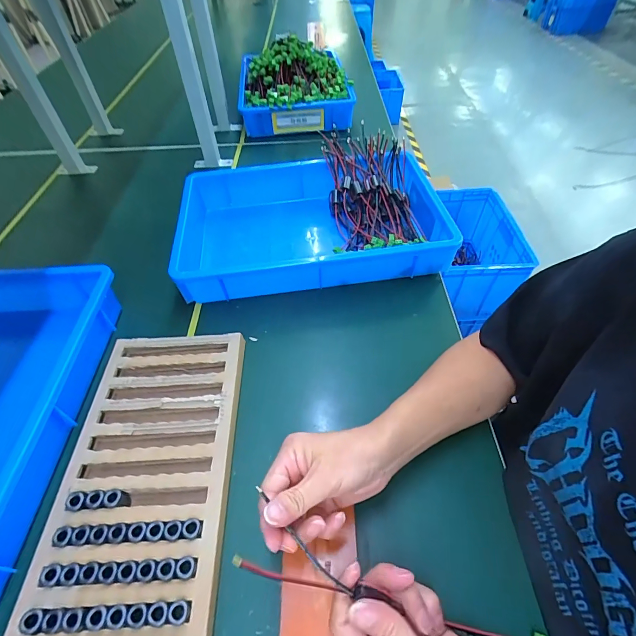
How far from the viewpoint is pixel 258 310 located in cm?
56.6

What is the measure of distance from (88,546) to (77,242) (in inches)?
26.56

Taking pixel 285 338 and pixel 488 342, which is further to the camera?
pixel 285 338

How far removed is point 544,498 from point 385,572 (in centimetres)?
15.6

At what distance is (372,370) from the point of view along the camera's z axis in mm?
506

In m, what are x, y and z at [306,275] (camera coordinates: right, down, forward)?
(-0.017, -0.064, 0.548)

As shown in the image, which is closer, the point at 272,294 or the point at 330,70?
the point at 272,294

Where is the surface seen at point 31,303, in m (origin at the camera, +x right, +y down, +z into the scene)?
(-0.437, -0.022, 0.555)

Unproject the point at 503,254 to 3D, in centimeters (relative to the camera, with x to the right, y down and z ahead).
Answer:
(57.6, -19.6, 112.7)

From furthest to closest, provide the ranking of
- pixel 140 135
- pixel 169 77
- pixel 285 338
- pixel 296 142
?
pixel 140 135 → pixel 169 77 → pixel 296 142 → pixel 285 338

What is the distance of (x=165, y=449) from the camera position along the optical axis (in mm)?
413

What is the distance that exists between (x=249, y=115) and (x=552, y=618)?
0.934m

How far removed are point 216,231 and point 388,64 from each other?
202.0 cm

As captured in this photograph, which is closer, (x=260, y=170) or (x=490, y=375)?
(x=490, y=375)

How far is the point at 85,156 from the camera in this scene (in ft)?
2.720

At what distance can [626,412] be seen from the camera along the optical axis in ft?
0.822

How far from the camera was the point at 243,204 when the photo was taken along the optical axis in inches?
28.32

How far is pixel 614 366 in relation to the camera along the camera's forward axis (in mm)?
265

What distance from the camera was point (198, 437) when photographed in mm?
436

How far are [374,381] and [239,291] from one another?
0.801 feet

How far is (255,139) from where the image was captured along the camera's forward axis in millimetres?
876

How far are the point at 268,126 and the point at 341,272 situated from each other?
0.502m

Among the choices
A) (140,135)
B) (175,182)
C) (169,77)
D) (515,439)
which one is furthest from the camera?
(140,135)
